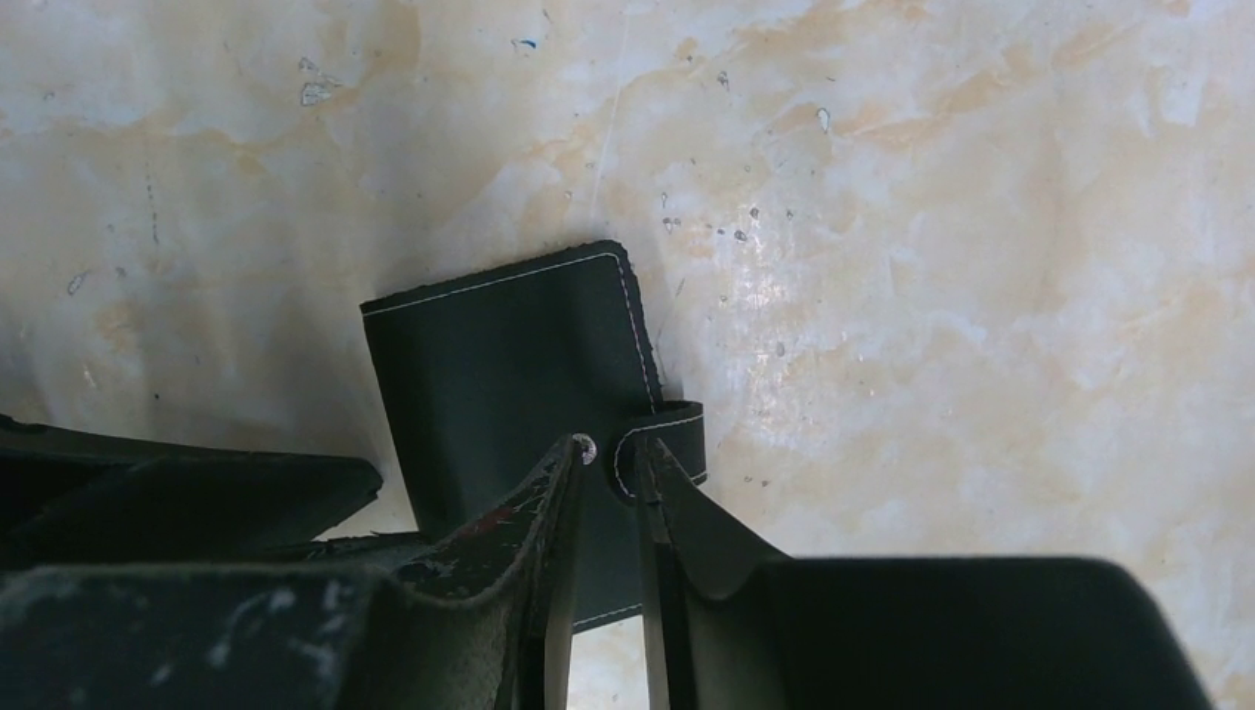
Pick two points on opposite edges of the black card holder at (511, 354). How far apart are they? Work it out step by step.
True span ≈ 8.8 cm
Opposite edges: (406, 483), (701, 405)
Span in pixels = √((701 − 406)² + (483 − 405)²) = 305 px
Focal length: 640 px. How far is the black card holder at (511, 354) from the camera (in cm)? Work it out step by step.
Distance = focal length × true span / span in pixels = 640 × 8.8 / 305 = 18.5 cm
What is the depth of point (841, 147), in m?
0.18
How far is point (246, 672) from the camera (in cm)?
3.0
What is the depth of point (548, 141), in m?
0.18
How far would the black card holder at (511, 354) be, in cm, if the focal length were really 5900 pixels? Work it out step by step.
Distance = focal length × true span / span in pixels = 5900 × 8.8 / 305 = 170.2 cm
